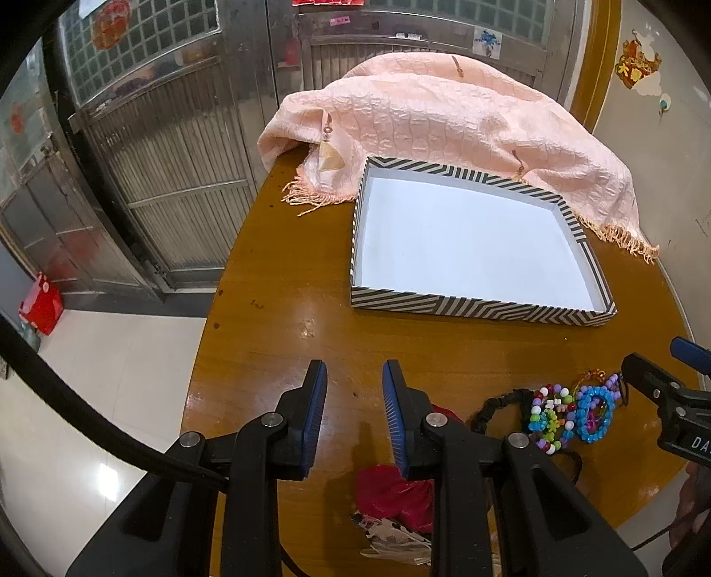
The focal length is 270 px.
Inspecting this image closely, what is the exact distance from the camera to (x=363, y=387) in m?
0.22

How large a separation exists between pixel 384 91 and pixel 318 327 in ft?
1.19

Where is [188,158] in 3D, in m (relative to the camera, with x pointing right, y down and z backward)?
(-0.547, -0.456, -0.682)

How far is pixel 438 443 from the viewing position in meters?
0.07

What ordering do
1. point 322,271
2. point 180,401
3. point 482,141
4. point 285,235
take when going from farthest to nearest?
point 180,401 > point 482,141 > point 285,235 > point 322,271

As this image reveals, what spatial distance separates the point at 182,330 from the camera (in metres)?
1.14

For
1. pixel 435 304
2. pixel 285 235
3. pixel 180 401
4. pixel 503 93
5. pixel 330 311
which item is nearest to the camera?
pixel 435 304

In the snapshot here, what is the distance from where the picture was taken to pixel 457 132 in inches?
13.55

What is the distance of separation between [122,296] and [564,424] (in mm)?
1949

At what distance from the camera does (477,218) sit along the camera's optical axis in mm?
336

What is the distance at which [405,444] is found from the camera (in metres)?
0.07

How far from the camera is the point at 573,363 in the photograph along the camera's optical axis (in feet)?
0.74

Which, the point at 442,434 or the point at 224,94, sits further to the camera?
the point at 224,94

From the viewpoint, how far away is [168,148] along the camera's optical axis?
0.63 metres

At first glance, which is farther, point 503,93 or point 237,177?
point 237,177

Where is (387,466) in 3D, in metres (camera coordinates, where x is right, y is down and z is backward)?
(0.024, 0.126, -0.176)

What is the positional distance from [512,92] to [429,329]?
0.60 m

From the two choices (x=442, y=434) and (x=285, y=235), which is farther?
(x=285, y=235)

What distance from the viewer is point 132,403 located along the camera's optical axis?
3.018ft

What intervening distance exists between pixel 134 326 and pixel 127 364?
0.745 ft

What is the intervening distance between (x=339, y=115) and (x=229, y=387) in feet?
1.30

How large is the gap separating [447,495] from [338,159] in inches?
14.91

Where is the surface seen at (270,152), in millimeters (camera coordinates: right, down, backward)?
(-159, -273, -441)
